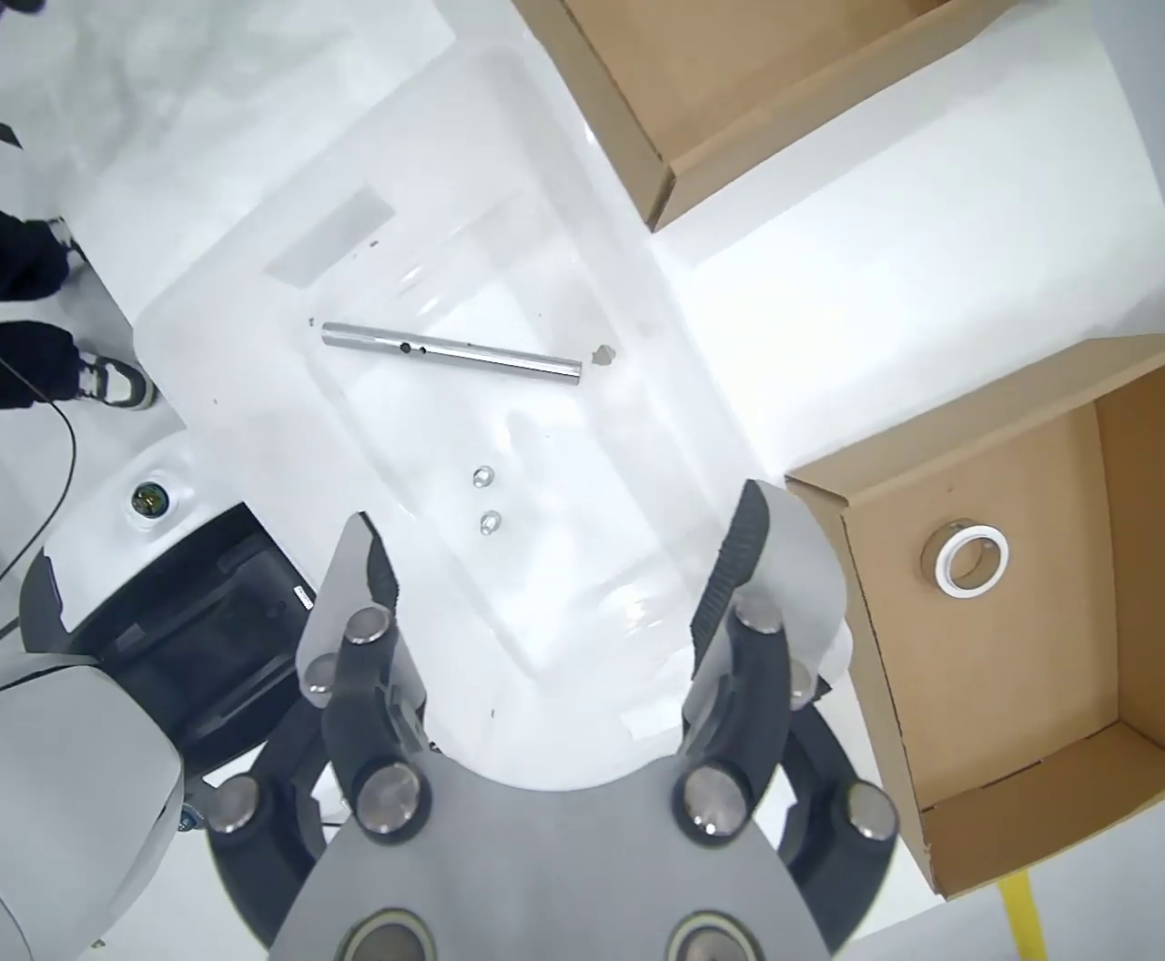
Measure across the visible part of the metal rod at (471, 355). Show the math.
Physical size ≈ 15.9 cm
Edge pixels: (321, 331), (580, 373)
Size in pixels = √((580 - 321)² + (373 - 331)²) = 262 px
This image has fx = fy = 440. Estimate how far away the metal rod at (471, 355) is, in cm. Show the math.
Depth = focal length × physical size / size in pixels = 440 × 15.9 / 262 = 26.7 cm
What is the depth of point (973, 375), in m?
0.259
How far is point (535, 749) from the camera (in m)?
0.327
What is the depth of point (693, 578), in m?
0.294
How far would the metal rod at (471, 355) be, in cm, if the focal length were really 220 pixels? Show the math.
Depth = focal length × physical size / size in pixels = 220 × 15.9 / 262 = 13.4 cm
